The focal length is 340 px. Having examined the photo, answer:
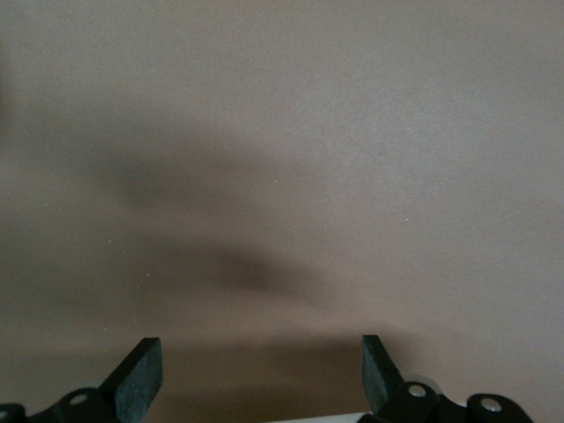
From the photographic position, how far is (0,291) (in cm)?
22.8

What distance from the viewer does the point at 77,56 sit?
0.196 meters

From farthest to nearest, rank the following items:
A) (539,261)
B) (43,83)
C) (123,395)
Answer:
(539,261)
(43,83)
(123,395)

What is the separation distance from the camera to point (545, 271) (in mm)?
232

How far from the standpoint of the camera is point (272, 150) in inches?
8.29

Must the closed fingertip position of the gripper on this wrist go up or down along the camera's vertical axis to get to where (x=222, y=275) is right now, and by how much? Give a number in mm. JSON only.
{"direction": "up", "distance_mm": 22}

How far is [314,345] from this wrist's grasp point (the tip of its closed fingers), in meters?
0.088

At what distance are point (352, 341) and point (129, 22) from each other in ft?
0.808

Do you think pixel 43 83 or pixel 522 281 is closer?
pixel 43 83

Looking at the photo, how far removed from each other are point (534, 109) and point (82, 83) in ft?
0.897

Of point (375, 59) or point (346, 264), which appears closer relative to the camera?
point (375, 59)

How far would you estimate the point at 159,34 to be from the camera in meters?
0.195

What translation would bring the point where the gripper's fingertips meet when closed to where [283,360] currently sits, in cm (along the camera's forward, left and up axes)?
(7.9, -0.9, -4.2)

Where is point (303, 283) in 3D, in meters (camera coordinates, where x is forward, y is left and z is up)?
(0.231, -0.013, -0.046)

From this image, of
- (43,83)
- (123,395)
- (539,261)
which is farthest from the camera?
(539,261)

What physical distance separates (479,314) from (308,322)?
12.0 cm

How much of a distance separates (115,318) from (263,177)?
14.2cm

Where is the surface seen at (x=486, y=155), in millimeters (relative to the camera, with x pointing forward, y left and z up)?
(214, -127, 38)

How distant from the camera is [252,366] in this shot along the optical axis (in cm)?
24.4

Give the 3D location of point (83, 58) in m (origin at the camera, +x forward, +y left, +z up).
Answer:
(0.197, 0.117, 0.091)

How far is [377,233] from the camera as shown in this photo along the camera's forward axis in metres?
0.224

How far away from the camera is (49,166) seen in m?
0.210

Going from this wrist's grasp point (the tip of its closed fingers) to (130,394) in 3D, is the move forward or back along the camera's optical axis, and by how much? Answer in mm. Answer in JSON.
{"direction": "back", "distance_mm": 43}

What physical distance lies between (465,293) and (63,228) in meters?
0.273

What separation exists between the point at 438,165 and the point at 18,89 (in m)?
0.258

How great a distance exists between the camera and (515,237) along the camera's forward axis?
0.226m
